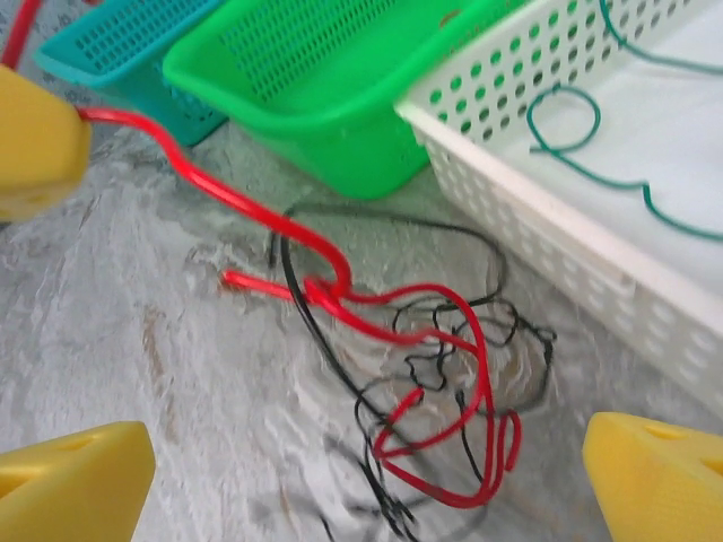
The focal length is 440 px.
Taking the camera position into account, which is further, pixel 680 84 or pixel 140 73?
pixel 140 73

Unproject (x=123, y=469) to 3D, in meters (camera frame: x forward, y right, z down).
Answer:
(0.084, -0.046, 0.038)

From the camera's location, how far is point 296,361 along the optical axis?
262 millimetres

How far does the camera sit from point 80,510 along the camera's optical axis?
7.3 cm

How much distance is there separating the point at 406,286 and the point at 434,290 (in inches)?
0.73

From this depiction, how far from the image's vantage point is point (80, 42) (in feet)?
1.722

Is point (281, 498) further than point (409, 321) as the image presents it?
No

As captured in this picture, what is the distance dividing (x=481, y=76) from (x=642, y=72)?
13.2 centimetres

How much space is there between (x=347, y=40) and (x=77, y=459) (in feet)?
1.545

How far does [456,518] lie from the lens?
0.188 m

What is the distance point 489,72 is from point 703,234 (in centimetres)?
14.5

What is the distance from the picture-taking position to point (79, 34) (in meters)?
0.522

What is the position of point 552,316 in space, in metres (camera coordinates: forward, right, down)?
(0.227, 0.098, 0.023)

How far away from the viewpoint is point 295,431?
236 millimetres

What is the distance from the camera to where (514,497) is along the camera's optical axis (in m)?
0.185

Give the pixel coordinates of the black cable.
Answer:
(502, 270)

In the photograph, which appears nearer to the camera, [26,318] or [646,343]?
[646,343]

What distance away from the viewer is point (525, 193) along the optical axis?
0.567ft
